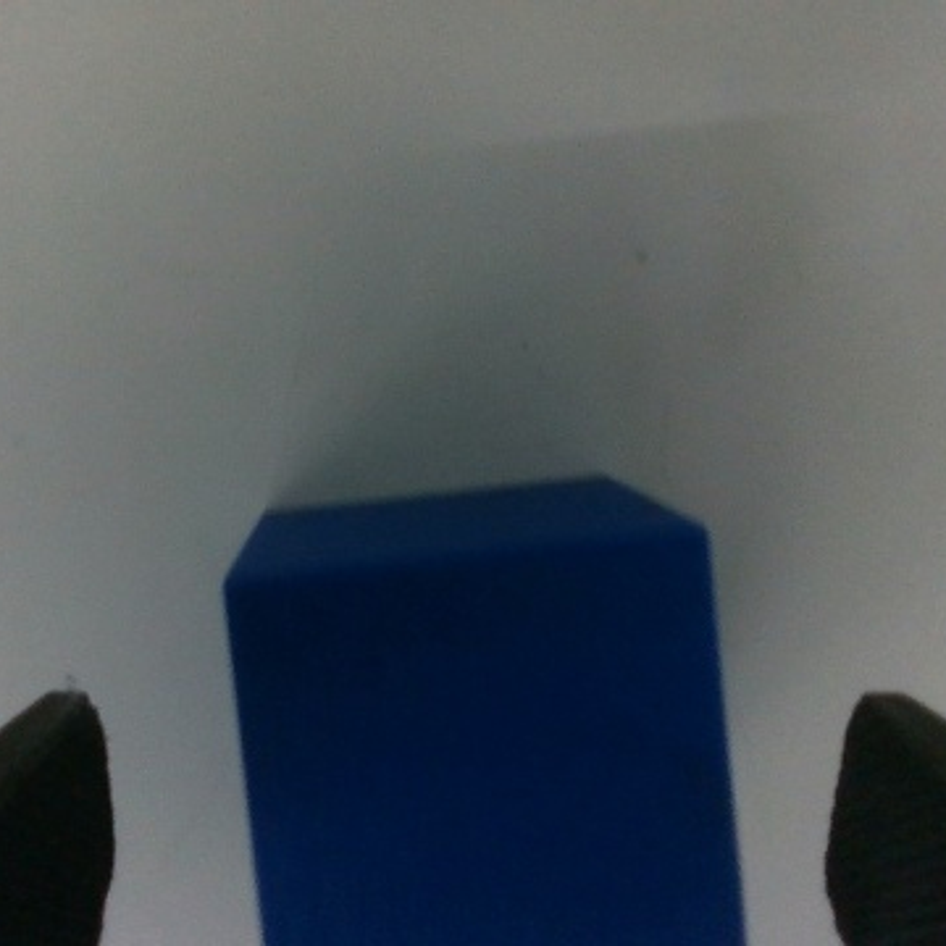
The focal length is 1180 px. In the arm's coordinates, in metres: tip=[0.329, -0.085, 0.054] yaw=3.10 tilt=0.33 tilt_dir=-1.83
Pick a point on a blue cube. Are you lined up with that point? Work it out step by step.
Blue cube: pixel (474, 708)
Spot straight below the gripper: (463, 799)
Offset right in the image ≈ 0.001 m
Offset up in the image ≈ 0.011 m
Image right, in the arm's axes = (cos(yaw), sin(yaw)) = (cos(3.10), sin(3.10)) = (-0.999, 0.042)
Image up, in the arm's axes = (-sin(yaw), cos(yaw)) = (-0.042, -0.999)
Move = offset right × image right + offset up × image up = 0.001 × (-0.999, 0.042) + 0.011 × (-0.042, -0.999) = (-0.001, -0.011) m
Goal = tip + move = (0.329, -0.085) + (-0.001, -0.011) = (0.328, -0.096) m
Length of the move = √((-0.001)² + (-0.011)²) = 0.011 m
Lined up (within 0.02 m)? 0.011 < 0.02, so yes
